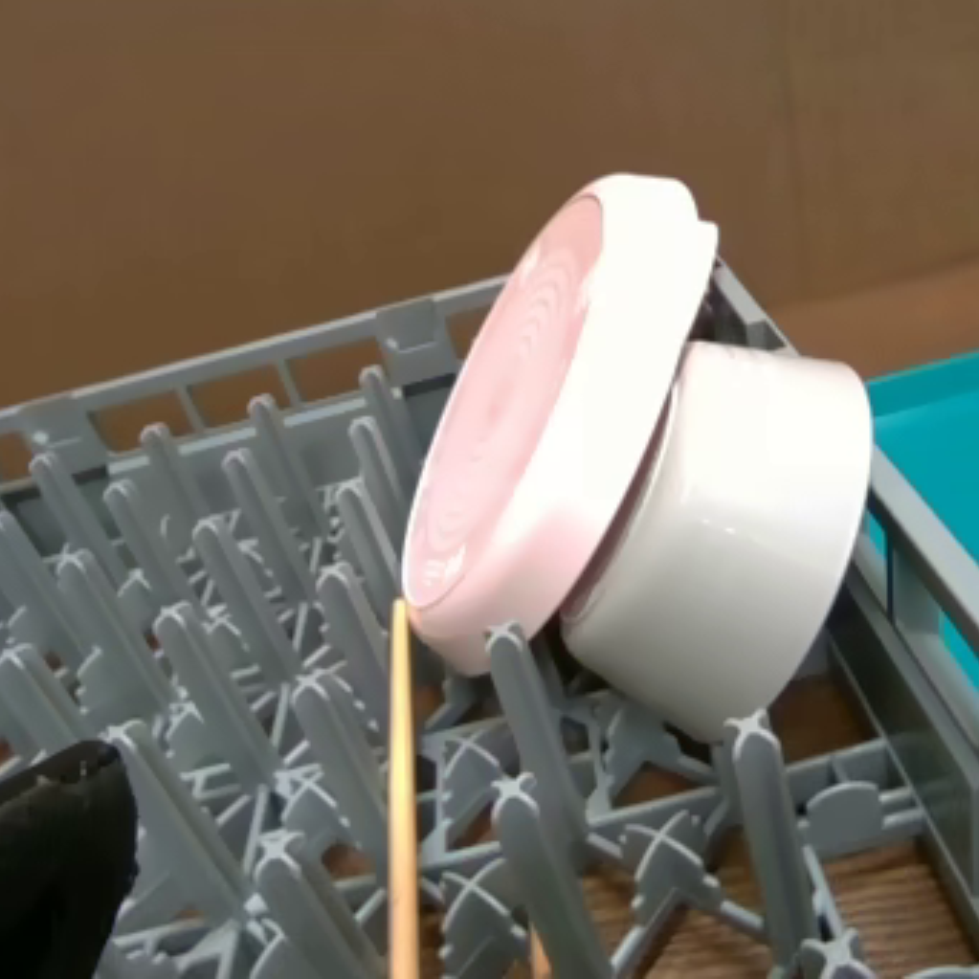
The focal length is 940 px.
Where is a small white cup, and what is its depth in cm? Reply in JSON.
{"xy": [701, 601], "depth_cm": 22.8}
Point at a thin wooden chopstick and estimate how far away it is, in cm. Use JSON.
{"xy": [400, 877], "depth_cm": 23.9}
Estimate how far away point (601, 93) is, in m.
0.546
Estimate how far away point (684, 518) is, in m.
0.228
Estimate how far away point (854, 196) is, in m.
0.588
